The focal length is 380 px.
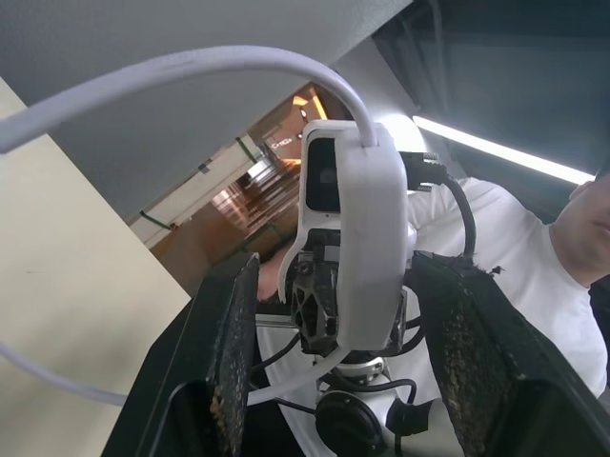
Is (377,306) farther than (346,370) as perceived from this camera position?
No

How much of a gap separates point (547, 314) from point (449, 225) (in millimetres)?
235

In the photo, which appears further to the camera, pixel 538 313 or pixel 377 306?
pixel 538 313

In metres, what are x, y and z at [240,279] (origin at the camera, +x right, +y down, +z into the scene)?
(-0.014, 0.011, 0.080)

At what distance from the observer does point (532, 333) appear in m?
0.065

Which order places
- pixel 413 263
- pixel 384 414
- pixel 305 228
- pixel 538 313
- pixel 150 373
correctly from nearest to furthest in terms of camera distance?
pixel 150 373
pixel 413 263
pixel 305 228
pixel 384 414
pixel 538 313

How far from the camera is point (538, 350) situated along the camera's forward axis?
63mm

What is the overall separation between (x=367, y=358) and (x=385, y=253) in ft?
0.822

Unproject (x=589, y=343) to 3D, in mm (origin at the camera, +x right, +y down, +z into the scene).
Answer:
(502, 201, 653)

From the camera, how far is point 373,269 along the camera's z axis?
0.306 ft

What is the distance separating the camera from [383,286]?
0.096 metres

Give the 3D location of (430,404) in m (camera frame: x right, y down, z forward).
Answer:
(0.103, 0.144, 0.307)

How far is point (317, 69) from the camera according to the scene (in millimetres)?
77

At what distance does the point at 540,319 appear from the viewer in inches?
26.02

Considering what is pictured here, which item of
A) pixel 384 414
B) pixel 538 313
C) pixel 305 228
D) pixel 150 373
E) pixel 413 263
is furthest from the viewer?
pixel 538 313

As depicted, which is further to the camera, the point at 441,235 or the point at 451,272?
the point at 441,235

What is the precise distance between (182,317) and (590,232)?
2.580 feet

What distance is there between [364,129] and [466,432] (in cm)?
6.8

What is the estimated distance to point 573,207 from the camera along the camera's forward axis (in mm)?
706

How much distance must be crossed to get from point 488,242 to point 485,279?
733mm

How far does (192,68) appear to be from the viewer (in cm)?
6.5

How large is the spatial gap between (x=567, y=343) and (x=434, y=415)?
503mm

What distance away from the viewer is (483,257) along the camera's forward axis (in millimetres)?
716
